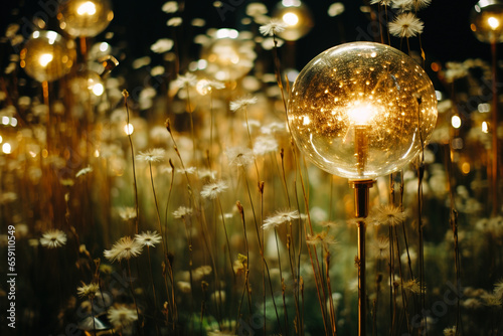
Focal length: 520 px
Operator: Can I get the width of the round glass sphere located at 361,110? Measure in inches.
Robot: 5.8 in
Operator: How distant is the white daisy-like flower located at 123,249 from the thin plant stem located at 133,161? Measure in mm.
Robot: 96 mm
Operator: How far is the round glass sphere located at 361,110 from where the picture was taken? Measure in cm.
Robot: 50.8 cm
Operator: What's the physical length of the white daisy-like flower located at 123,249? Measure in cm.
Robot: 4.1 cm
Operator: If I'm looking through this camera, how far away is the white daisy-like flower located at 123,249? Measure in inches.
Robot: 22.1 in
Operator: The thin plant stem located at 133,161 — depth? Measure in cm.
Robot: 55.9 cm
